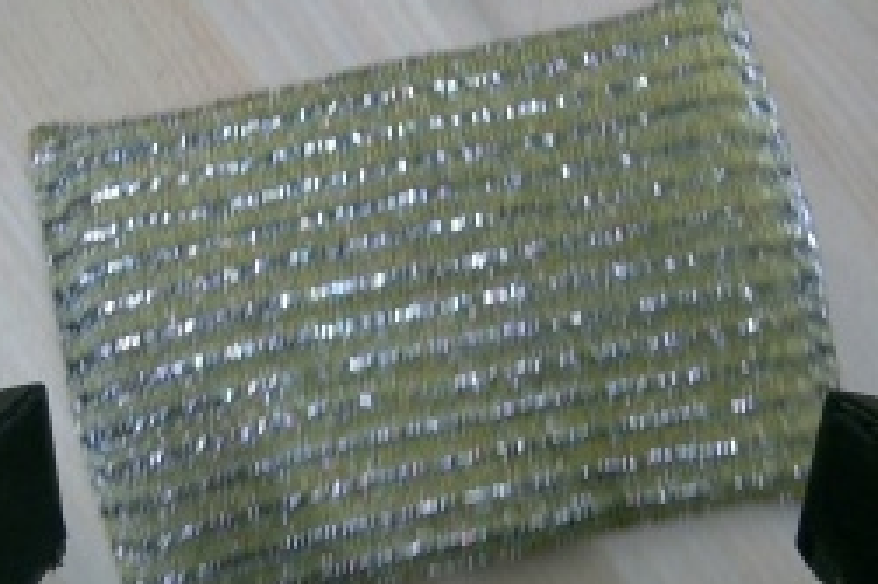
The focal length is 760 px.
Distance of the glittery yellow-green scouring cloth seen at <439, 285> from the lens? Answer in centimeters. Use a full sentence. Relative to the camera, the glittery yellow-green scouring cloth seen at <439, 285> sits at a depth of 14.0 cm.
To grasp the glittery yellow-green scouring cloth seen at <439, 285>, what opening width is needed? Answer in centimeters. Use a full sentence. For the glittery yellow-green scouring cloth seen at <439, 285>, the width is 9.4 cm.
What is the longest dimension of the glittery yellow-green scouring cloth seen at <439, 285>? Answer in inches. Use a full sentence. At its longest, the glittery yellow-green scouring cloth seen at <439, 285> measures roughly 5.5 in.
